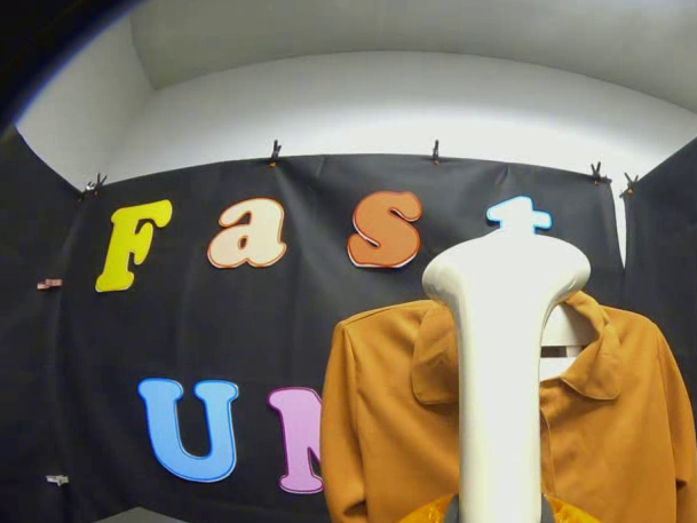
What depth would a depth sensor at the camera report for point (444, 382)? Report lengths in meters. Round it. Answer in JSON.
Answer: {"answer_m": 0.33}
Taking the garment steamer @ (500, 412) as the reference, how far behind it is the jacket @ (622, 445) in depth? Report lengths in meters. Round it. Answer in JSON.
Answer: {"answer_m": 0.15}
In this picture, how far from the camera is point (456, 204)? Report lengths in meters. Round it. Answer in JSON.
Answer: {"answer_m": 1.07}
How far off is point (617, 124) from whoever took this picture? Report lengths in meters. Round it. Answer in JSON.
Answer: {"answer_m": 1.23}
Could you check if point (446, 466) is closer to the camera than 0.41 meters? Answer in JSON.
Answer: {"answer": true}
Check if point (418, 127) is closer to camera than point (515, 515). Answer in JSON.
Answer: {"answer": false}
